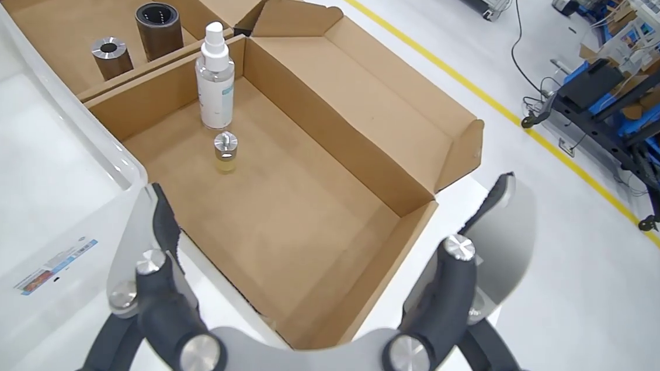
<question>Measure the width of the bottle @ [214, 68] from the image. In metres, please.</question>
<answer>0.039 m.</answer>
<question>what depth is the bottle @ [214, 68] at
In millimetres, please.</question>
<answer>286 mm.</answer>
